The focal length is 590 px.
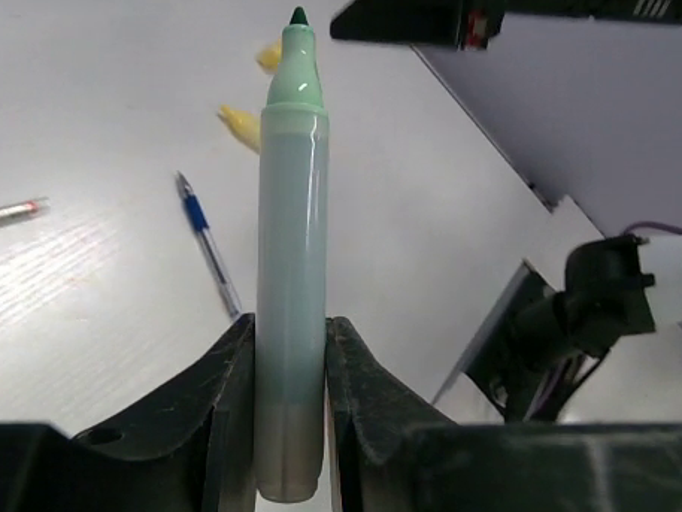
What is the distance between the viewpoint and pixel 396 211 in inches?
23.61

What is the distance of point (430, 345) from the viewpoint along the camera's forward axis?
1.759 ft

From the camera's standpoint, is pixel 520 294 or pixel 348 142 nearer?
pixel 348 142

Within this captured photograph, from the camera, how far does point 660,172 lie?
743mm

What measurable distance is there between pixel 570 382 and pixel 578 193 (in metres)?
0.305

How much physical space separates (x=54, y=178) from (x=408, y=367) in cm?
31.8

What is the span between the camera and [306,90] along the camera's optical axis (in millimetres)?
120

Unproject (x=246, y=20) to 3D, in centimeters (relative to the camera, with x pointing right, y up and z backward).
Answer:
(-9.8, 24.5, -60.4)

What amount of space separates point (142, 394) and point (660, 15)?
1.205 feet

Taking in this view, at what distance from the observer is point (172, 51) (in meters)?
0.521

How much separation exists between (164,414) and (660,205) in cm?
81.2

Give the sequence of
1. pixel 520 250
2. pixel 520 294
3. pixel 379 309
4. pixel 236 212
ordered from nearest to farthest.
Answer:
pixel 236 212 < pixel 379 309 < pixel 520 294 < pixel 520 250

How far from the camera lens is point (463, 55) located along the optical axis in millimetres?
803

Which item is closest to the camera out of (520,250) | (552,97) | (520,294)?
(520,294)

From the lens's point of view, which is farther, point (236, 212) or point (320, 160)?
point (236, 212)

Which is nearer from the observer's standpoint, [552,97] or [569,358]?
[569,358]

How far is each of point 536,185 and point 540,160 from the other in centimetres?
3.8

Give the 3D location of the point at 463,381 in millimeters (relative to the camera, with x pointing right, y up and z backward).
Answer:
(111, -114, -533)

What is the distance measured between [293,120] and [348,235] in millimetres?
425

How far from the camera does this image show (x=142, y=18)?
0.518 meters

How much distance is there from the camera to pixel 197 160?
0.479m

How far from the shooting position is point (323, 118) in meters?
0.121

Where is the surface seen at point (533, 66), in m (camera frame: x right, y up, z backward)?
(0.248, 0.245, -0.763)
